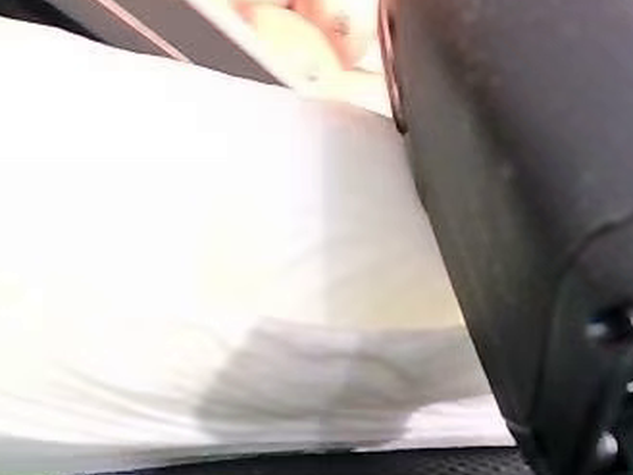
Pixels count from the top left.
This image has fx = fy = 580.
Q: What is the distance between the camera and point x=64, y=14?
(A) 18.1in
(B) 5.1in
(C) 11.8in
(D) 7.8in
A: C
Q: How far is point x=160, y=297 from where the picture was taken?
(A) 0.9in
(B) 4.2in
(C) 9.0in
(D) 1.9in
A: B
Q: In this picture, how far from the camera is point x=124, y=10?
(A) 2.4in
(B) 10.2in
(C) 5.0in
A: B
Q: How far into the scene is point x=362, y=37, counting from the camera?
(A) 13.1in
(B) 8.5in
A: A
